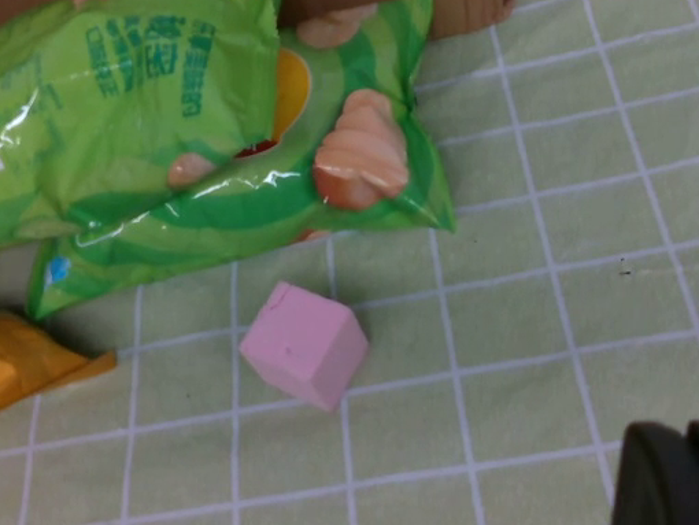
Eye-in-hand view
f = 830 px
From where the picture was taken, the point at (x=192, y=84) is about 300 millimetres away.
From where the picture was taken, the point at (x=662, y=450) is about 105 millimetres away.
Seen from the camera, the point at (x=226, y=302) lies at a depth of 387 millimetres.
The Euclidean distance from the point at (x=192, y=84) to the point at (x=457, y=76) measures 172 millimetres.
